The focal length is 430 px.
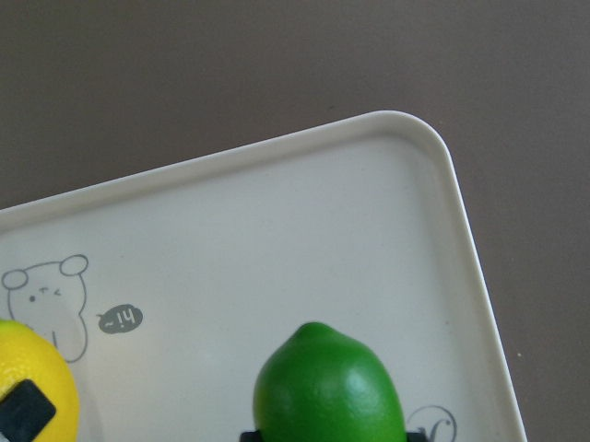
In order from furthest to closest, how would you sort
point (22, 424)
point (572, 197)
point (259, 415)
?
point (572, 197) > point (22, 424) > point (259, 415)

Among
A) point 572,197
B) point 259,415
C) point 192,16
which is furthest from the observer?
point 192,16

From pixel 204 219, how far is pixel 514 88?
18.8 centimetres

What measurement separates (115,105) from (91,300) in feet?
0.397

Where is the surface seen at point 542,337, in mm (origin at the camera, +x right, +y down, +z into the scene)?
(128, 61, 220)

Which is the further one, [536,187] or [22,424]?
[536,187]

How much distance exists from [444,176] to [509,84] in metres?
0.063

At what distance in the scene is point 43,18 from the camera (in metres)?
0.278

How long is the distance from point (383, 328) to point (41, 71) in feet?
0.876

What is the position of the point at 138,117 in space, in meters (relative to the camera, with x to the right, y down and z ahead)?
(-0.097, -0.063, 0.263)

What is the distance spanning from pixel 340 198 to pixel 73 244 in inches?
6.50

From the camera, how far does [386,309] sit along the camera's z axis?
0.231m

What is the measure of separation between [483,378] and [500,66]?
168mm

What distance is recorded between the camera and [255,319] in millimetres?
241

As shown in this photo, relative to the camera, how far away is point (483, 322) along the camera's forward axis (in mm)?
222

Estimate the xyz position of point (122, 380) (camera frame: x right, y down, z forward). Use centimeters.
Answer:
(-10.2, 9.5, 25.0)

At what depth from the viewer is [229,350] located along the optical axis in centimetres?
24.2

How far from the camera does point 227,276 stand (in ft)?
0.806

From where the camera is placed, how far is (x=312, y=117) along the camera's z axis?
246mm

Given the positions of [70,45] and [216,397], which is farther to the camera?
[70,45]

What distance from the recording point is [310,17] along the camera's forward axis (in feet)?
0.823

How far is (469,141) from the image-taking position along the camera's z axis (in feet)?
0.763

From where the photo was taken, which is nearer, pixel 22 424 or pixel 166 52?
pixel 22 424
